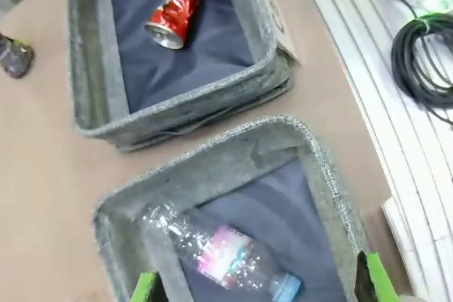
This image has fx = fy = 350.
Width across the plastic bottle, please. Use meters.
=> 0.052 meters
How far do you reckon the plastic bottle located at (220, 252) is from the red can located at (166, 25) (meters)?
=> 0.249 meters
